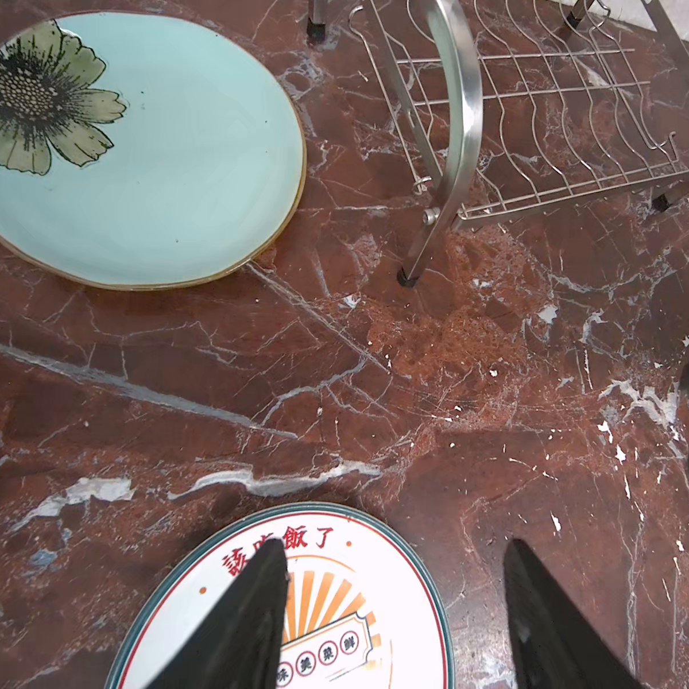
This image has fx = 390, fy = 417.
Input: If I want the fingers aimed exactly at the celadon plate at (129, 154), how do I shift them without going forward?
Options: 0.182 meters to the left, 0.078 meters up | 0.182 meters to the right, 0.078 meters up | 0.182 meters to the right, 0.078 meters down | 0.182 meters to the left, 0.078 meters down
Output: 0.182 meters to the left, 0.078 meters up
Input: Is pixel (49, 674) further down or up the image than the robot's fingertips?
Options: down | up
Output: down
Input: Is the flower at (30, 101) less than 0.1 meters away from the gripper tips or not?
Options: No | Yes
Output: No
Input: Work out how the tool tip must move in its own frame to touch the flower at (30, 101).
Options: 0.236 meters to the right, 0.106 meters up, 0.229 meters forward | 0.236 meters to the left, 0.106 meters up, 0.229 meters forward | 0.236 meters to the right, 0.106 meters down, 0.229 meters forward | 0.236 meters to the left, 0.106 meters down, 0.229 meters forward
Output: 0.236 meters to the left, 0.106 meters up, 0.229 meters forward
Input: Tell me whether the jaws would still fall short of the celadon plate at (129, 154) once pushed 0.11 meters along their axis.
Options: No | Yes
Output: Yes
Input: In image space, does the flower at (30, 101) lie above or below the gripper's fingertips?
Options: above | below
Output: above
